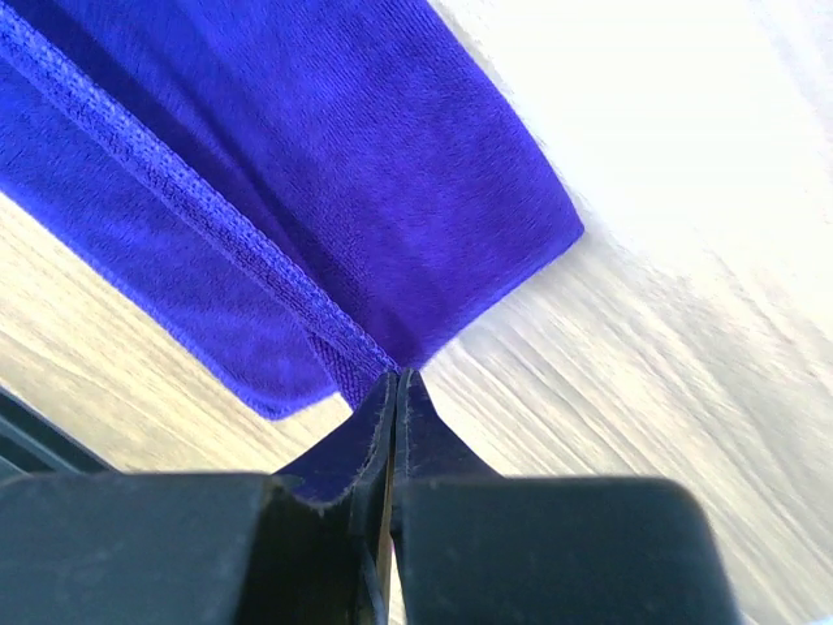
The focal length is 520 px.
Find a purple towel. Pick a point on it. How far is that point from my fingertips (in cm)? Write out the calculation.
Where the fingertips would meet: at (401, 383), depth ≈ 14.9 cm
Purple towel: at (302, 179), depth ≈ 18.1 cm
Ahead = object depth - fingertip depth = 18.1 - 14.9 = 3.2 cm
Right of the fingertips ≈ -3.6 cm
Down from the fingertips ≈ -6.8 cm
Distance = √(ahead² + right² + down²) = √(3.2² + (-3.6)² + (-6.8)²) = 8.3 cm
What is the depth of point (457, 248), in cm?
18.7
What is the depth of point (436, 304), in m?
0.196
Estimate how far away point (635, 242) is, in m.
0.180
